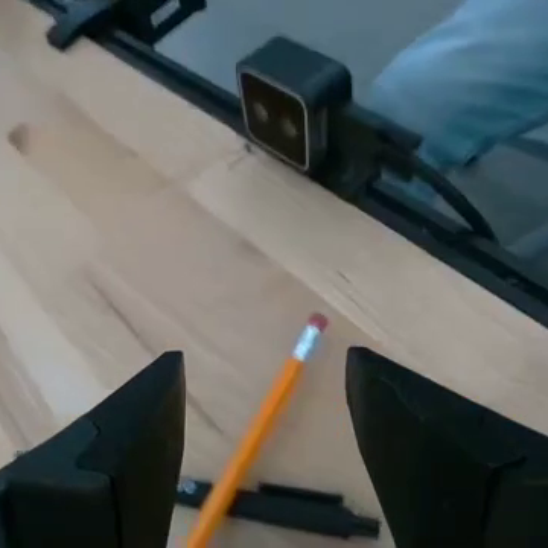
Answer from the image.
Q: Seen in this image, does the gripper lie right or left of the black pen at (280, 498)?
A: left
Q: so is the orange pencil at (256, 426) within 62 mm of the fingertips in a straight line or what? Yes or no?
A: no
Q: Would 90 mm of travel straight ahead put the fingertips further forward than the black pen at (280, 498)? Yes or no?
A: yes
